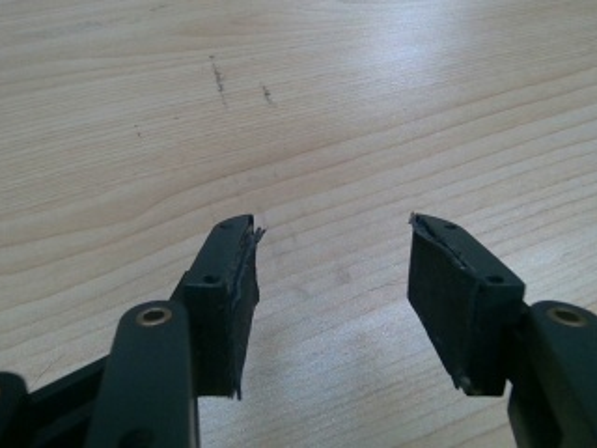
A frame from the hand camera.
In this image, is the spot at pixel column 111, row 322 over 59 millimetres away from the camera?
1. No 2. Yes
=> 2
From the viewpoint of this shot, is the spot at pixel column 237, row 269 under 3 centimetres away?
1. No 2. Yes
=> 1
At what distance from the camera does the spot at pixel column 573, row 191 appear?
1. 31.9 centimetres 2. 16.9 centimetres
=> 2
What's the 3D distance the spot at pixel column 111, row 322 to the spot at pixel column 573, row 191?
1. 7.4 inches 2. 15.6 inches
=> 1
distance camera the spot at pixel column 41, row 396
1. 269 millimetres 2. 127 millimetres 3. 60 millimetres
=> 3
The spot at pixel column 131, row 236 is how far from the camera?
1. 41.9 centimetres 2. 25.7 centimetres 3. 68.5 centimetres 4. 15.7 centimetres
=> 4
